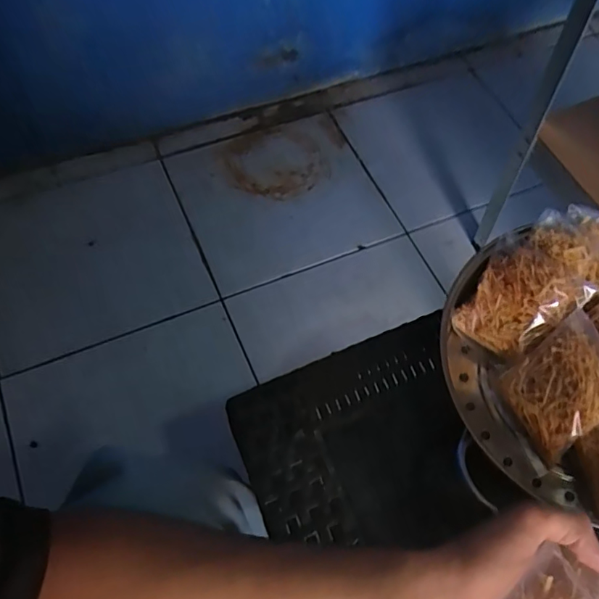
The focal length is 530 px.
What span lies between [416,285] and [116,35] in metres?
0.662

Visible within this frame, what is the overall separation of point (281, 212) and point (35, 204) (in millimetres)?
492

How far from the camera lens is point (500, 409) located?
0.421m

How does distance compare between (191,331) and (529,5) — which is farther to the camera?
(529,5)

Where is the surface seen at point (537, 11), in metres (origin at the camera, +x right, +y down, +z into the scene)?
(0.611, -0.729, 1.368)

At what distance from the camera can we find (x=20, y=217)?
3.729 feet

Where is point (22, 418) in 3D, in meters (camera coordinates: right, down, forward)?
(-0.447, 0.196, 0.889)

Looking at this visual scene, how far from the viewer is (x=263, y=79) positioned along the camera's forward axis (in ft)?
3.938

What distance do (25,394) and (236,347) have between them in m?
0.352

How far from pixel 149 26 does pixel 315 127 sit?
42.5cm

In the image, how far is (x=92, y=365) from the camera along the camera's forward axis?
95.0cm

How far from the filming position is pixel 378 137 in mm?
1274

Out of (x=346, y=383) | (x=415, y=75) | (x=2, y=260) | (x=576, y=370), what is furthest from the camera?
(x=415, y=75)

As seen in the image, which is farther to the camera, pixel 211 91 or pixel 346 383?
pixel 211 91

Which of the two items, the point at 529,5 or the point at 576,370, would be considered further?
the point at 529,5

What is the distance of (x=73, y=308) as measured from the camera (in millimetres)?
1063

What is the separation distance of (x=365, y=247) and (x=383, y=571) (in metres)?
0.850

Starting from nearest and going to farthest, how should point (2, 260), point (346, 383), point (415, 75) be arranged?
point (346, 383) → point (2, 260) → point (415, 75)

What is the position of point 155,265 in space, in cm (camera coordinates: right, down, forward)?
(-26.8, -6.0, 103.9)

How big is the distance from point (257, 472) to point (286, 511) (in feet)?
0.131

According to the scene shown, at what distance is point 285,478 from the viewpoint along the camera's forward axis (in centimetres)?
41.0

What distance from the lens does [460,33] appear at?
1378 mm

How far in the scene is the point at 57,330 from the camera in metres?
1.050
